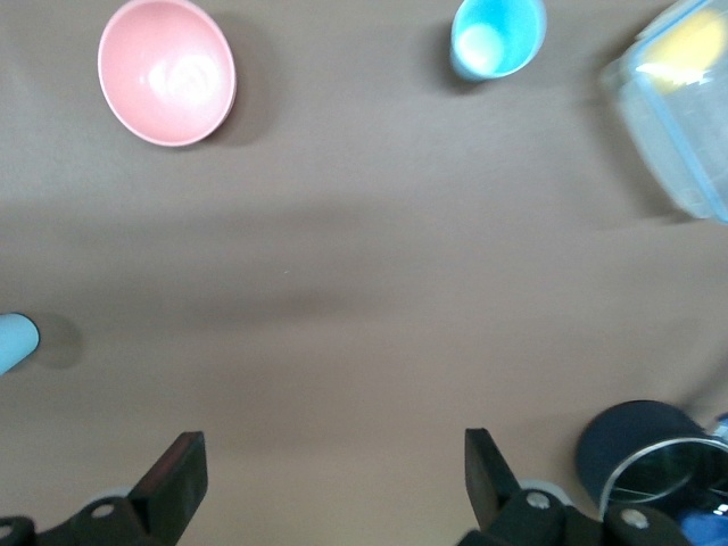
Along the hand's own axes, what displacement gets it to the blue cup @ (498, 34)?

right: 14.7 centimetres, up: 26.8 centimetres and forward: 30.8 centimetres

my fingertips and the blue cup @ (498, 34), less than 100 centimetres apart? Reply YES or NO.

YES

